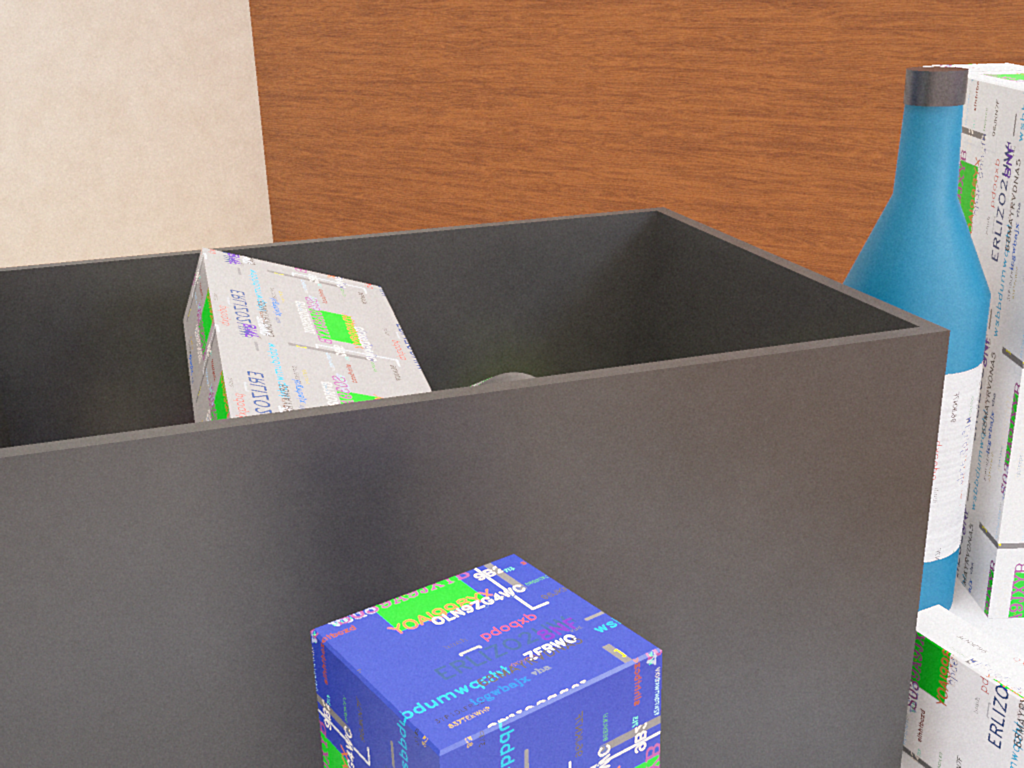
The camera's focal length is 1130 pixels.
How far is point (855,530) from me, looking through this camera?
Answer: about 0.447 m
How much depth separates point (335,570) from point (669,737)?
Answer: about 0.070 m
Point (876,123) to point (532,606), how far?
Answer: about 3.158 m
